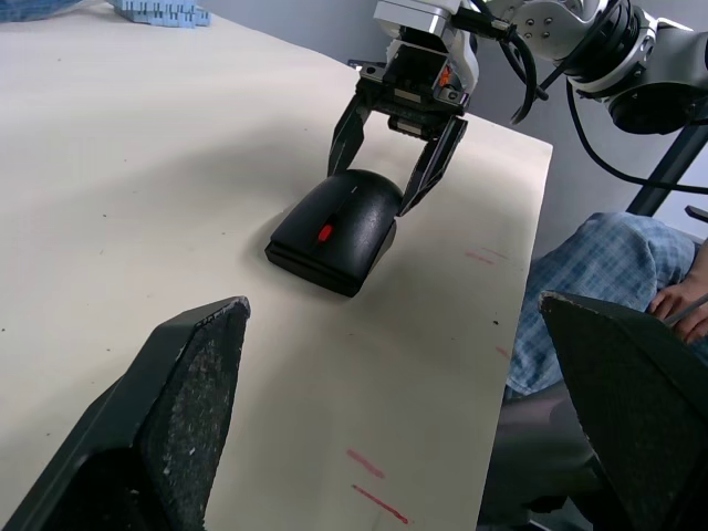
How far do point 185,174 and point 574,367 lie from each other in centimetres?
28.5

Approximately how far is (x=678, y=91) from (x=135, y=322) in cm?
39.4

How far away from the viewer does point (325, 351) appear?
202 mm

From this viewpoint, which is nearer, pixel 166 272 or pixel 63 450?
pixel 63 450

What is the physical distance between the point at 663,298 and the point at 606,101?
607mm

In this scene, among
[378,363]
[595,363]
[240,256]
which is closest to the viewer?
[595,363]

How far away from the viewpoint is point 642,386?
68 mm

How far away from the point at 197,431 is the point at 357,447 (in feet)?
0.351

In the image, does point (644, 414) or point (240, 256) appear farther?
point (240, 256)

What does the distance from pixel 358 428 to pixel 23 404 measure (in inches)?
4.70

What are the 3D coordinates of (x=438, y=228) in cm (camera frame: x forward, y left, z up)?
(33.9, -6.1, 2.5)

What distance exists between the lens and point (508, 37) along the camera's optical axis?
0.243m

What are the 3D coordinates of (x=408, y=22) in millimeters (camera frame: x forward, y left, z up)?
(245, -27, 135)

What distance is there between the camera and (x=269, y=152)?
0.370m

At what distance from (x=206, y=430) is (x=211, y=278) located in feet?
0.520

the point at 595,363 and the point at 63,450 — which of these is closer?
the point at 63,450

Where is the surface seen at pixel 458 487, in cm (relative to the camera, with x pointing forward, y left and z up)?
(16.3, -3.7, -8.6)

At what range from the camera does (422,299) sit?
0.843 feet

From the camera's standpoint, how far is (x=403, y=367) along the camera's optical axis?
207 mm

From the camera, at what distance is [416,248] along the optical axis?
30.3 centimetres

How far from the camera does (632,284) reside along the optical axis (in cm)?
78.6

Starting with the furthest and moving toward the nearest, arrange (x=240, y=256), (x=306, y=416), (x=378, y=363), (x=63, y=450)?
(x=240, y=256) → (x=378, y=363) → (x=306, y=416) → (x=63, y=450)

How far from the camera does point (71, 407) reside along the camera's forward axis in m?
0.149
